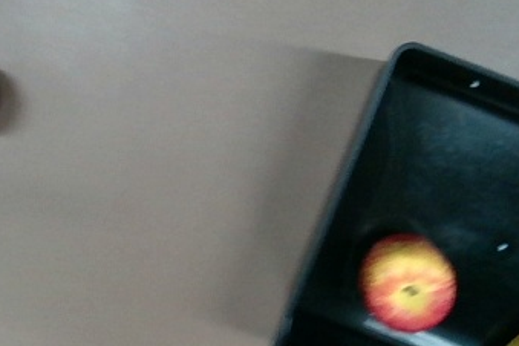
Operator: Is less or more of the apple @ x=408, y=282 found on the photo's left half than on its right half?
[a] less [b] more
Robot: [a]
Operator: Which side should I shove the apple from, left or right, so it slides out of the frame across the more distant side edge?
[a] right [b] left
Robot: [a]
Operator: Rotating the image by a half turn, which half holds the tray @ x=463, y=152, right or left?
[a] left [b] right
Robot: [a]
